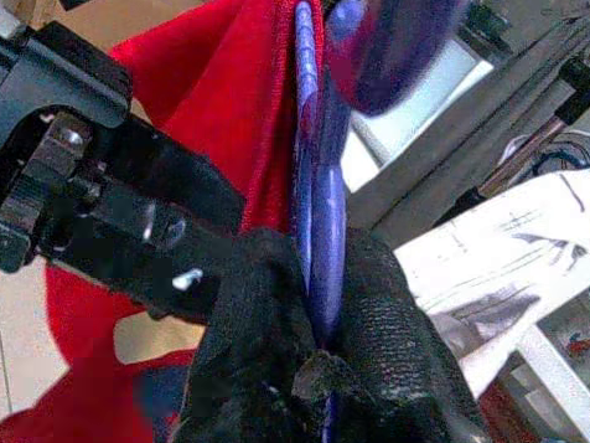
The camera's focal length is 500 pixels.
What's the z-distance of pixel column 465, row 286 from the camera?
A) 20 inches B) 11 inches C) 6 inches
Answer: A
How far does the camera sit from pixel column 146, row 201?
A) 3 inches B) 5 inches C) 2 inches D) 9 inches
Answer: B
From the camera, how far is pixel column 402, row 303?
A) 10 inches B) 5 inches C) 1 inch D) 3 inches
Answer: D
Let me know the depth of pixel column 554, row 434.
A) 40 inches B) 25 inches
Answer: A
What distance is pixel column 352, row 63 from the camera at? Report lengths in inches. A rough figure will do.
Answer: 2 inches
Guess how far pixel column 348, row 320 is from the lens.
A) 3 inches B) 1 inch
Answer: A
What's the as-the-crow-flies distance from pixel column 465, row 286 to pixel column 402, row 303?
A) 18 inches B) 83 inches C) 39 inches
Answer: A
